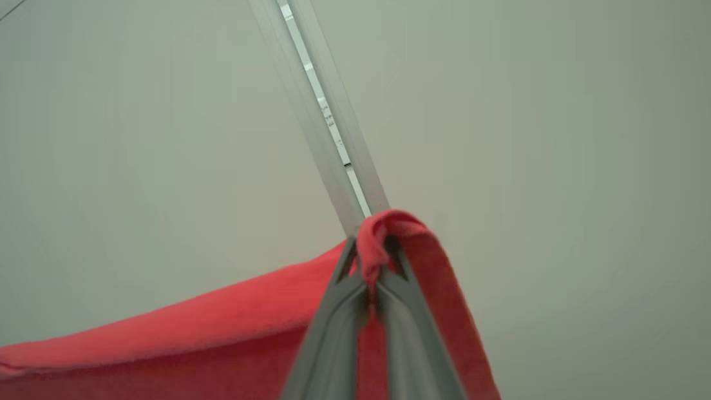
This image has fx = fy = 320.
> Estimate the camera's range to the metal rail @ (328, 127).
Close to 412 mm.
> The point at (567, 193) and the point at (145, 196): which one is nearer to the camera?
The point at (567, 193) is closer to the camera.
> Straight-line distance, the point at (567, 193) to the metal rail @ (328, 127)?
Approximately 306 mm.
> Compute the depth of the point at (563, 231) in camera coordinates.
That's 385 mm.
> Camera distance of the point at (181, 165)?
That's 446 mm.
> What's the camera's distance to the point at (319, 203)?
Maybe 426 mm.
